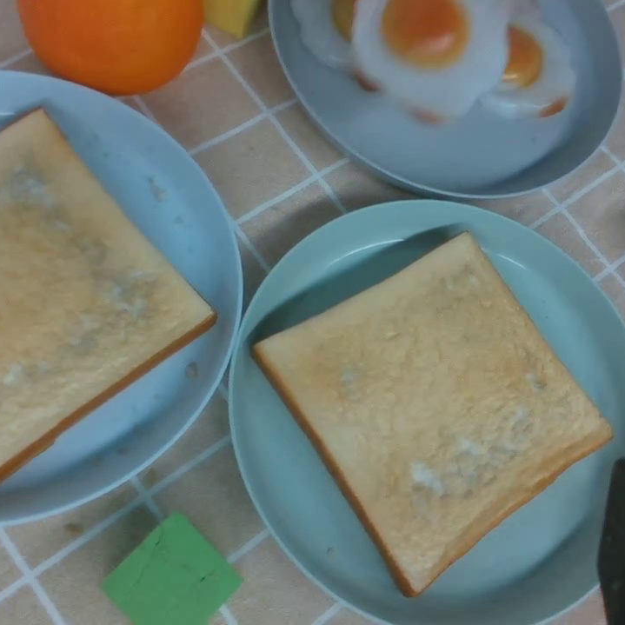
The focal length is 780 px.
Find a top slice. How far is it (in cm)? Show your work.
Pixel: (443, 410)
Endpoints: (367, 289), (509, 514)
Size in the image = sqrt((509 - 367)^2 + (514 - 289)^2) = 266 px
Real size ≈ 11.0 cm
Depth = focal length * real size / size in the image = 780 * 11.0 / 266 = 32.3 cm
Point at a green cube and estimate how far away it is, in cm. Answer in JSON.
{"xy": [173, 582], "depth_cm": 26.5}
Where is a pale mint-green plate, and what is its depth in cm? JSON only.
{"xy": [524, 574], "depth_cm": 32.7}
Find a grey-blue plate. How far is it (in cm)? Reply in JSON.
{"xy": [486, 156], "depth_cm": 40.5}
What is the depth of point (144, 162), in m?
0.347
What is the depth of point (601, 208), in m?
0.415
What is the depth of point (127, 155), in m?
0.347
